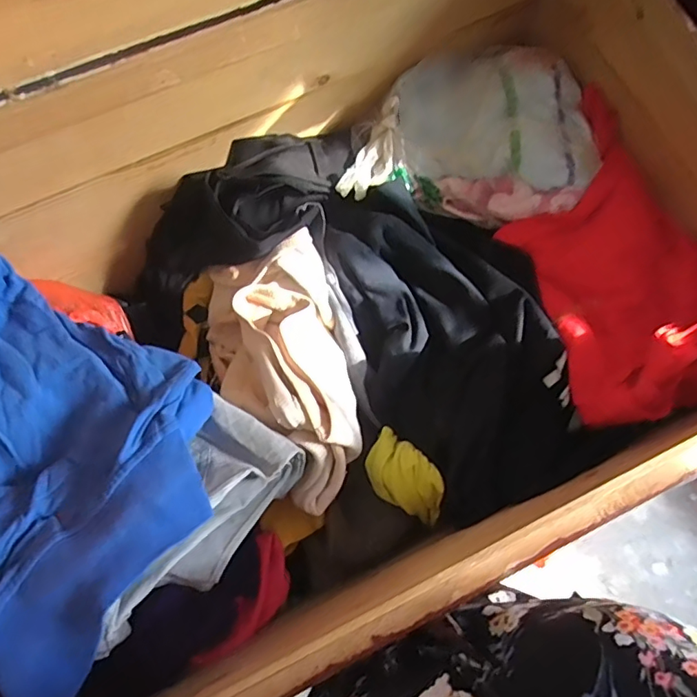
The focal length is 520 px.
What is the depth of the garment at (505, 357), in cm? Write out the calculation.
Endpoints: (372, 192), (551, 490)
Real size ≈ 33.9 cm
Size in the image = sqrt((551 - 372)^2 + (490 - 192)^2) = 348 px
Depth = focal length * real size / size in the image = 520 * 33.9 / 348 = 50.7 cm
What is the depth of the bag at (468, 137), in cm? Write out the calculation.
Endpoints: (351, 137), (594, 137)
Real size ≈ 24.7 cm
Size in the image = 594 - 351 = 243 px
Depth = focal length * real size / size in the image = 520 * 24.7 / 243 = 52.9 cm
